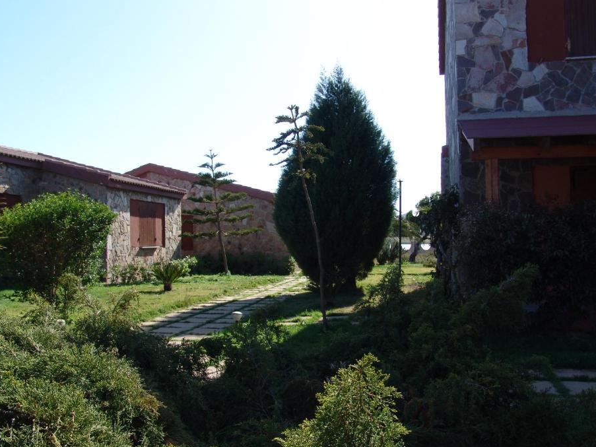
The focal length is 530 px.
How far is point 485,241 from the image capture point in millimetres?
5865

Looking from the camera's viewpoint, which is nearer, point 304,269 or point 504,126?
point 504,126

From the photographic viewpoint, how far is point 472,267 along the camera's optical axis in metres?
5.95

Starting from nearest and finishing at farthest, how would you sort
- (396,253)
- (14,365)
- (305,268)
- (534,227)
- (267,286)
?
(14,365)
(534,227)
(305,268)
(267,286)
(396,253)

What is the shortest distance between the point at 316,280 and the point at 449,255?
134 inches

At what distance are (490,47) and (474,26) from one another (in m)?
0.41

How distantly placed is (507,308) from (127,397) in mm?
2156

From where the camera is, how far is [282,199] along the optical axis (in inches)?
390

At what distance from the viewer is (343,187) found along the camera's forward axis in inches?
369

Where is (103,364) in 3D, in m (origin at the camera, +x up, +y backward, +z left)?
(-0.67, -2.51, 0.92)

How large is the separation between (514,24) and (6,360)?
302 inches

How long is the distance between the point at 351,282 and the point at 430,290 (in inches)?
241

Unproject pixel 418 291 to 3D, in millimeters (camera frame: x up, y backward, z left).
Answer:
(-599, -4602, -1064)

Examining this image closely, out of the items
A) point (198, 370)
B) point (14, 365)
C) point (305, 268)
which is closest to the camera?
point (14, 365)

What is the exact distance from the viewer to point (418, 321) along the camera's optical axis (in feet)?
11.1

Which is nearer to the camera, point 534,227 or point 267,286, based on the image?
point 534,227

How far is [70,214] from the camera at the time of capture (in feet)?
26.8

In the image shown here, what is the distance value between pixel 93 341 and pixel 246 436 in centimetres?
126

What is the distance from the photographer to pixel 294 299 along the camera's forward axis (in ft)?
31.9

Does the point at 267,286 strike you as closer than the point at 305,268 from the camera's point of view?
No

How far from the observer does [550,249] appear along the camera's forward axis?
5640mm

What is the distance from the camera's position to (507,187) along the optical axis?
24.3ft

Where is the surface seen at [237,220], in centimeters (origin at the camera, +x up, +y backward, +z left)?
(9, -1733, 197)
